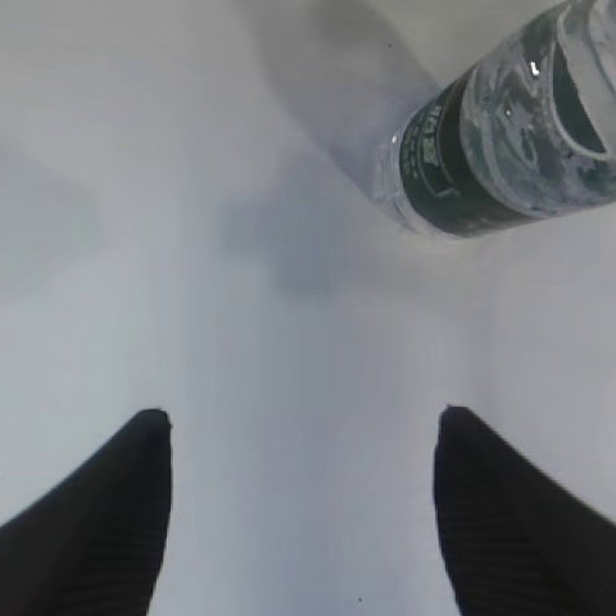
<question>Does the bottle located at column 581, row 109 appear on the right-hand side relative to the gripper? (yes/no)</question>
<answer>yes</answer>
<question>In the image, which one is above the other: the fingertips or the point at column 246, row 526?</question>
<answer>the fingertips</answer>
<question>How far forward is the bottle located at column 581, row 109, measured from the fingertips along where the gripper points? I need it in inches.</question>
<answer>2.6 in</answer>
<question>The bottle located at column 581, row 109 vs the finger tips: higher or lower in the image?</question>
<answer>higher</answer>
